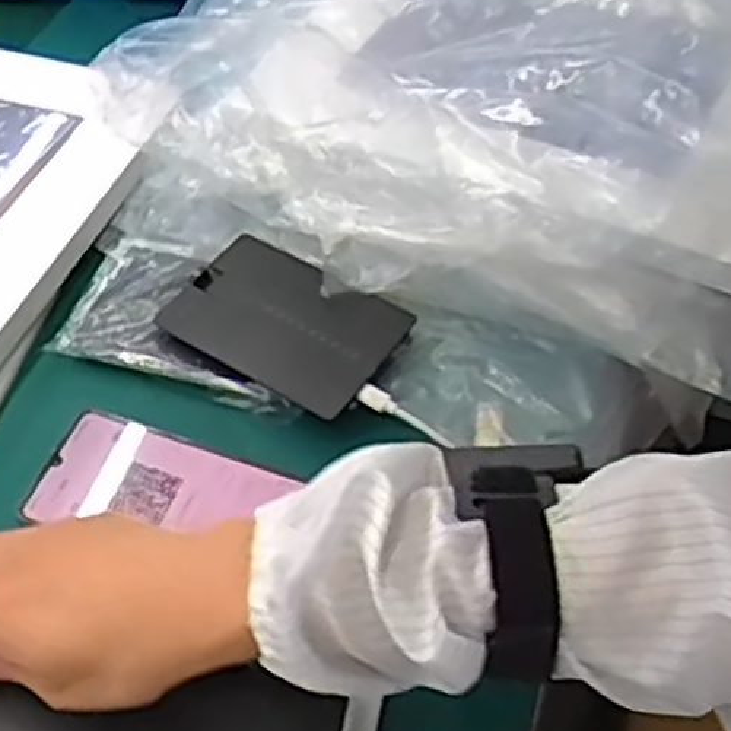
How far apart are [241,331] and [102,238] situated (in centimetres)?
12.7

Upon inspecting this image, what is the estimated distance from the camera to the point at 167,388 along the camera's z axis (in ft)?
1.765

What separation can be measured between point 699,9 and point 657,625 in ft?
1.348

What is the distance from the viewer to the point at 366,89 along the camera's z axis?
56.4 cm

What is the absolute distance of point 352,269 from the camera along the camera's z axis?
543 millimetres

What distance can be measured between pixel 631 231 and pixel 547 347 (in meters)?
0.079

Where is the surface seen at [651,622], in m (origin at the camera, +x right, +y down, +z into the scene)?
(0.090, 0.081, 0.342)

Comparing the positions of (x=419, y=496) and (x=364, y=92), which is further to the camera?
(x=364, y=92)

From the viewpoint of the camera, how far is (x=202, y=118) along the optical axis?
580 mm

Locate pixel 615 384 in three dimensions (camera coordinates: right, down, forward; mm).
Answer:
(123, 9, 530)

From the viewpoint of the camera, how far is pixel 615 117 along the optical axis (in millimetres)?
543

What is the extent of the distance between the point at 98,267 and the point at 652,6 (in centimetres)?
35.9

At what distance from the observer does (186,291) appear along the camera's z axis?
55.9 centimetres

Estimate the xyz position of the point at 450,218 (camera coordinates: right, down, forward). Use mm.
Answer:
(42, -75, 529)

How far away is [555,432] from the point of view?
515mm

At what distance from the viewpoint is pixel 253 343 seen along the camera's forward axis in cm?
52.9

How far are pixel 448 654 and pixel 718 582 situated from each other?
86 millimetres

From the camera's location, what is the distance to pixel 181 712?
395mm

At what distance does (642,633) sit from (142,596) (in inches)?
6.61

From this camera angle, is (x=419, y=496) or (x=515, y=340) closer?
(x=419, y=496)

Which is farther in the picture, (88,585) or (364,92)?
(364,92)
